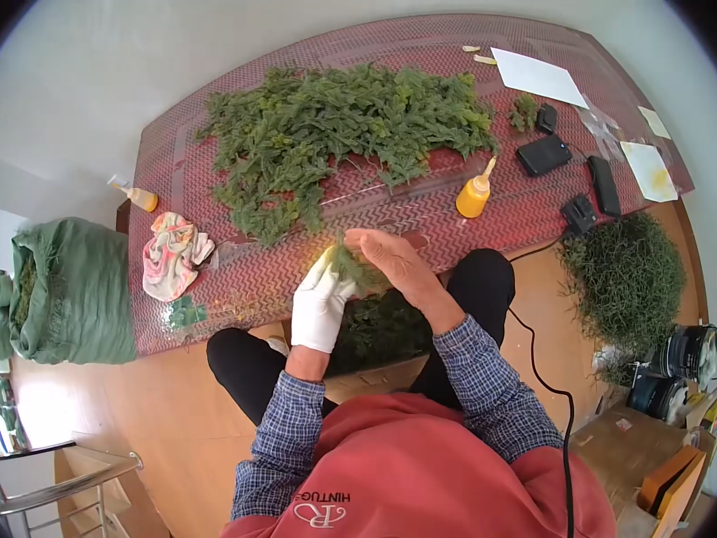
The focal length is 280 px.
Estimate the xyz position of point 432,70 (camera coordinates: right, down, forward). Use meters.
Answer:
(0.209, -0.560, 0.606)

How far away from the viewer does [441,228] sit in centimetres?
52.7

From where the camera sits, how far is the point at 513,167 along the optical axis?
0.530 metres

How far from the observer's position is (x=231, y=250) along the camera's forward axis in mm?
584

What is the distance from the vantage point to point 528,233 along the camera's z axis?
19.71 inches

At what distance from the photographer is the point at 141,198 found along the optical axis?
0.617 m

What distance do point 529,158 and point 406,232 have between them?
352mm

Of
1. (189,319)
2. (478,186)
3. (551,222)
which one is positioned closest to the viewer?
(478,186)

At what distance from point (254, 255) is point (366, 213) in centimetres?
25.8

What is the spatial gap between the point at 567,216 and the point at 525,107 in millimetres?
297

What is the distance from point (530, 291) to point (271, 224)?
95.4cm

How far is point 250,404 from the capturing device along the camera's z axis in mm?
463

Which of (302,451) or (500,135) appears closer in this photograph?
(302,451)

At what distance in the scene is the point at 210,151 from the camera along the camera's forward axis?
66.7 centimetres

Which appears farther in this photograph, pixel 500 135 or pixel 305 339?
pixel 500 135

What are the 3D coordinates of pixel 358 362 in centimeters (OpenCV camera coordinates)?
(0.0, 25.4, 72.2)

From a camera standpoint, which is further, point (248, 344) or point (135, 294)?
point (135, 294)

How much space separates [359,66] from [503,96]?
400 millimetres

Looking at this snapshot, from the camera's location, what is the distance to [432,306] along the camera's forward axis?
0.336m

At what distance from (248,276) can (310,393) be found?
0.318 metres

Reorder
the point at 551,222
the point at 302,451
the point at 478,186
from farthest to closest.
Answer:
the point at 551,222
the point at 478,186
the point at 302,451

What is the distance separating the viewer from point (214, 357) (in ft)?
1.584

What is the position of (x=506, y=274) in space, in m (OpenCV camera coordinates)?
(0.249, 0.006, 0.418)
